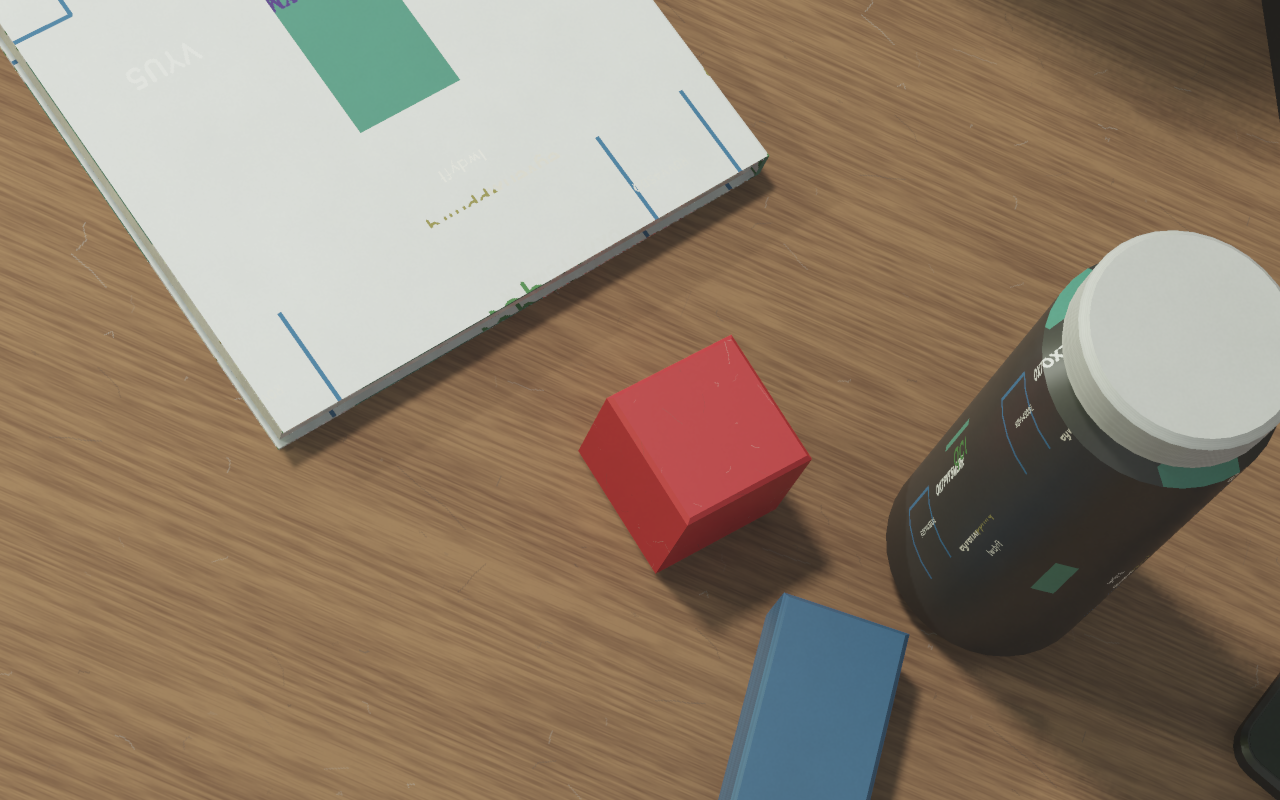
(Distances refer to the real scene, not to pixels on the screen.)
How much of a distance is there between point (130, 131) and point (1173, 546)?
0.31 m

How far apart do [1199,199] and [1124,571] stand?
0.17 metres

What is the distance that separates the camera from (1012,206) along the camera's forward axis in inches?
35.20

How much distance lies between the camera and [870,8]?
91.0 cm

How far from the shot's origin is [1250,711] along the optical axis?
2.778 feet

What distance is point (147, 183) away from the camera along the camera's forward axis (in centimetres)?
82.4

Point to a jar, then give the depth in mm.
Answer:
(1091,443), 716 mm

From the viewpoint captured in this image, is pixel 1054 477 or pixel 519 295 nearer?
pixel 1054 477

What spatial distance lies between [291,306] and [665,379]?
0.334 ft

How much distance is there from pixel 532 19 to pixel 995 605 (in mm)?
213

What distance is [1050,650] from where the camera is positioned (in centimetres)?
84.2

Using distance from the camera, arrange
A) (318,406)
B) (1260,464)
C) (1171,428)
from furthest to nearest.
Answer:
(1260,464) > (318,406) > (1171,428)

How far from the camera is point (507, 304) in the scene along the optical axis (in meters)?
0.83

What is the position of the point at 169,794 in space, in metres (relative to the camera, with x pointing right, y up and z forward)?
(-0.118, -0.099, 0.775)

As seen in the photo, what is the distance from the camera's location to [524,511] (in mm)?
825

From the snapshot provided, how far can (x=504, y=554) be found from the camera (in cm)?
81.9

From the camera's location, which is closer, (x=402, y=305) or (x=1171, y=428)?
(x=1171, y=428)

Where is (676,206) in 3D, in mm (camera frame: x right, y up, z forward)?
(10, 54, 856)
